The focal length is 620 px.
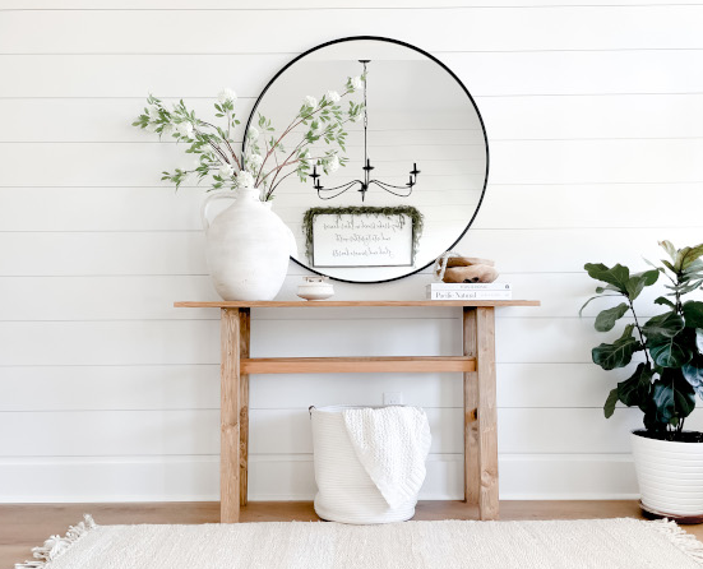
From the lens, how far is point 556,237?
2233mm

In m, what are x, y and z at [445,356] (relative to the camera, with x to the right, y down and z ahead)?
(0.32, 0.25, 2.11)

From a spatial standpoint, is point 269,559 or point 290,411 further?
point 290,411

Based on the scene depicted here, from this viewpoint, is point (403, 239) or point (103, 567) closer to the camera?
point (103, 567)

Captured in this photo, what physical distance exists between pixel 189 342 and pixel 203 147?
0.69 metres

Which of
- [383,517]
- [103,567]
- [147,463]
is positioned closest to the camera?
[103,567]

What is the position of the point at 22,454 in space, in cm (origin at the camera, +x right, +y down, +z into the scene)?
(-116, 60, 223)

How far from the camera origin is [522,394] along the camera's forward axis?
221cm

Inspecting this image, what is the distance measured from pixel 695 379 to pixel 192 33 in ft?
6.70

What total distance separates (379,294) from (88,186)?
110 centimetres

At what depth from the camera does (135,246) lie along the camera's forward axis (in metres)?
2.25

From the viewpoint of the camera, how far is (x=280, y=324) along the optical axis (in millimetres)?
2239

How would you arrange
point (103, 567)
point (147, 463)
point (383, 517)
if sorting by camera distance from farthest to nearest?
point (147, 463) > point (383, 517) > point (103, 567)

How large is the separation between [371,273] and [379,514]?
813 mm

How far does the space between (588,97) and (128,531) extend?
2096mm

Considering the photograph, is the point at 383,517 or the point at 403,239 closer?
the point at 383,517

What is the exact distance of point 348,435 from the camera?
1.86 meters

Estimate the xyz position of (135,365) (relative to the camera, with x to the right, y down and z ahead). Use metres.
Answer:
(-0.76, 0.29, 2.24)

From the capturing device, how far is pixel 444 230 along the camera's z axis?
2.22m

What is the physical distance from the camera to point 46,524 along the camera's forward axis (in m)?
1.96

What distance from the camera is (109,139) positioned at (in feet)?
7.42

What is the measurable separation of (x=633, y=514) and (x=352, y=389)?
1.01 metres

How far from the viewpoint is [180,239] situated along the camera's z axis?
7.38 feet
